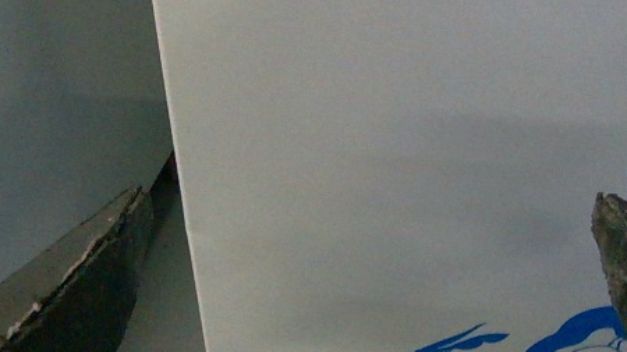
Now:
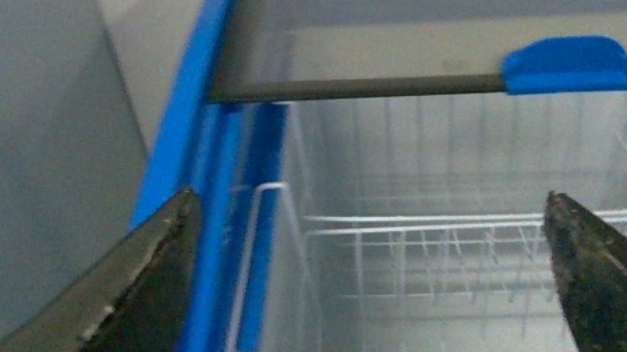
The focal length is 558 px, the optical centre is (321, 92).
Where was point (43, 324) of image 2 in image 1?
on the gripper
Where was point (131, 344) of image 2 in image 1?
on the gripper
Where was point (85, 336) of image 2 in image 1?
on the gripper
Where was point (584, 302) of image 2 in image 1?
on the gripper
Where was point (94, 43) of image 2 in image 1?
out of view
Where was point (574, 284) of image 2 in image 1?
on the gripper
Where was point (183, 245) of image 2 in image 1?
on the gripper
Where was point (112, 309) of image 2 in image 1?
on the gripper
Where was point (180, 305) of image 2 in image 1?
on the gripper
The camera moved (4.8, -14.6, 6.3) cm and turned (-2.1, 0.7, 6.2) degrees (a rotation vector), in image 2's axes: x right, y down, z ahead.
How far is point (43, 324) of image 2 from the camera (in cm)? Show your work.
Same point in image 1: it moves with the camera, so can't triangulate
Depth ≈ 6.6 cm
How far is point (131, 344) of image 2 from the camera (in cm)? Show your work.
Same point in image 1: it moves with the camera, so can't triangulate
Depth ≈ 7.3 cm
